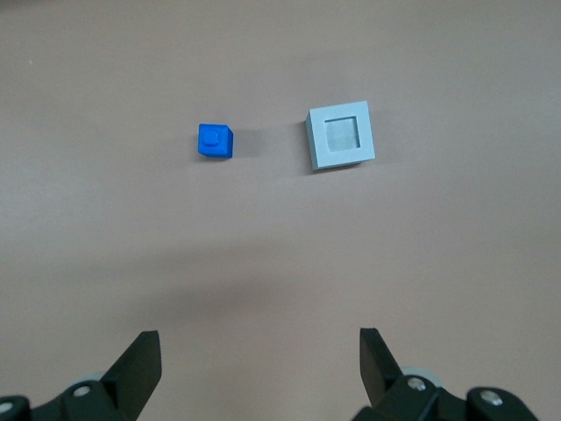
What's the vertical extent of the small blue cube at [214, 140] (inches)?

3.4

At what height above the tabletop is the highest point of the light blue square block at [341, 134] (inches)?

3.2

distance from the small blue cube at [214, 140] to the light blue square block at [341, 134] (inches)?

7.7

